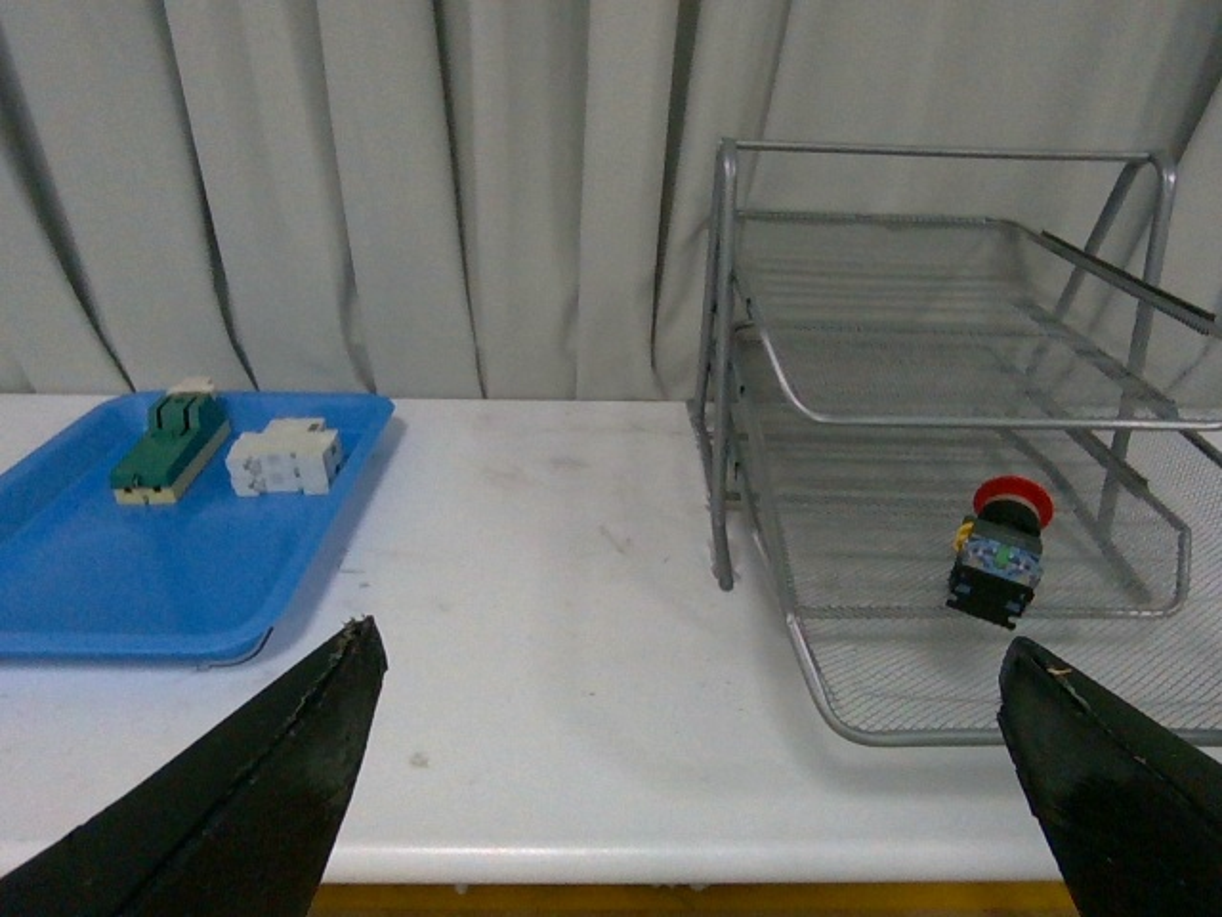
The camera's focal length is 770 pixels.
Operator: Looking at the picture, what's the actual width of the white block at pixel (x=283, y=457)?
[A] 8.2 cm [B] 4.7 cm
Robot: A
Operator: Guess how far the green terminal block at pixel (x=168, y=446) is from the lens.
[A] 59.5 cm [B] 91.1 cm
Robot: A
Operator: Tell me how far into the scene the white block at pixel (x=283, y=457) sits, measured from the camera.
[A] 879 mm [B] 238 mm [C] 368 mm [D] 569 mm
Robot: D
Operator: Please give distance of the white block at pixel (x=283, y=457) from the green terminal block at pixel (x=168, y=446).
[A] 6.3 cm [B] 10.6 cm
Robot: B
